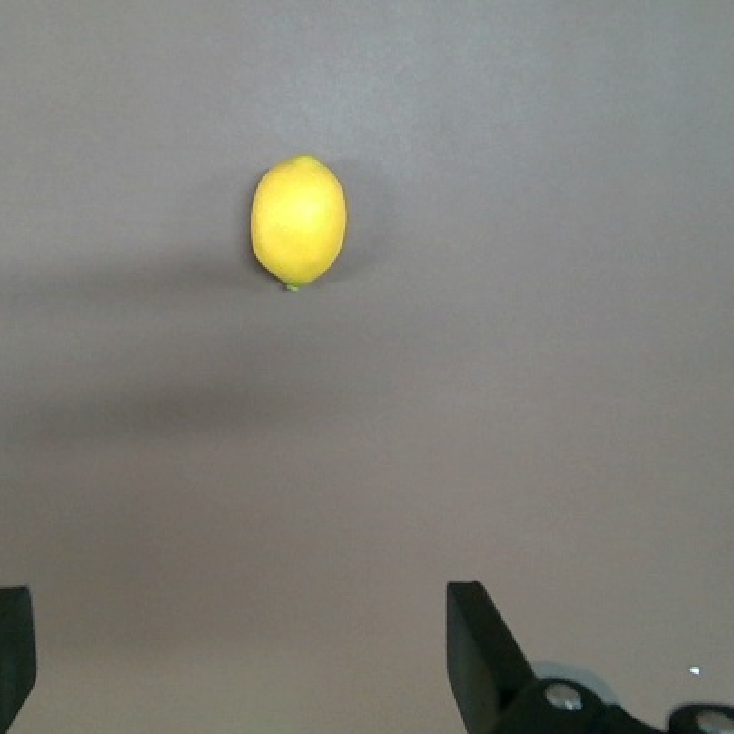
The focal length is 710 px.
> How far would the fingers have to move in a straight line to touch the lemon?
around 33.3 centimeters
